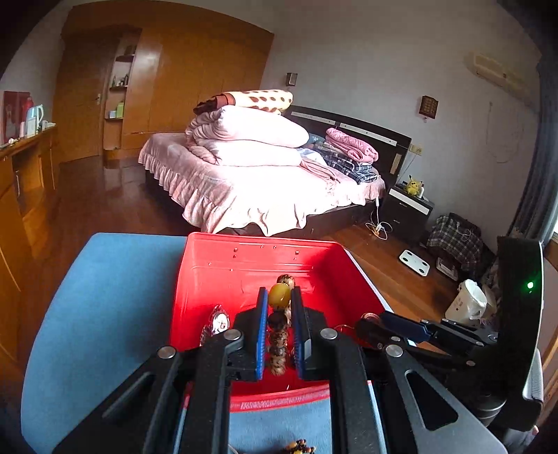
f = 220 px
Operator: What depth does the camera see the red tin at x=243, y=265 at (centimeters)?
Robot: 34.4 centimeters
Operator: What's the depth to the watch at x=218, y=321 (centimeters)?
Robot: 23.1 centimeters
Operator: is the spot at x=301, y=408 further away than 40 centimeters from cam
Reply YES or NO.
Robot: NO
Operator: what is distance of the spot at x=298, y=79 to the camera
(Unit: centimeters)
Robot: 261.9 centimeters
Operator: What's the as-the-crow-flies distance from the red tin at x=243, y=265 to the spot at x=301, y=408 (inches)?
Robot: 9.2 inches
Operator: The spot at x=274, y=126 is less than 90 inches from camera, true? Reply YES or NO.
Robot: YES
